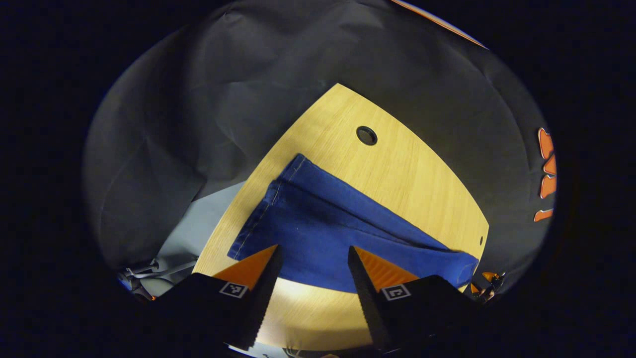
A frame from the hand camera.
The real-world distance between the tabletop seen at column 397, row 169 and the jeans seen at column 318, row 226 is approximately twenty-four centimetres.
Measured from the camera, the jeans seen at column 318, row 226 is twenty-four centimetres away.
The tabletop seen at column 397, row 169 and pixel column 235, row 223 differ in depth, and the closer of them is pixel column 235, row 223.
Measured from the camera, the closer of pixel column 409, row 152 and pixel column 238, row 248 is pixel column 238, row 248.
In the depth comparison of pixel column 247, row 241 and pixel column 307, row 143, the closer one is pixel column 247, row 241.
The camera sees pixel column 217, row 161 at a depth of sixty-four centimetres.
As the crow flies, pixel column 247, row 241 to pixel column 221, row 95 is forty-eight centimetres.
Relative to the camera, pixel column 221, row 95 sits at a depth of thirty-six centimetres.
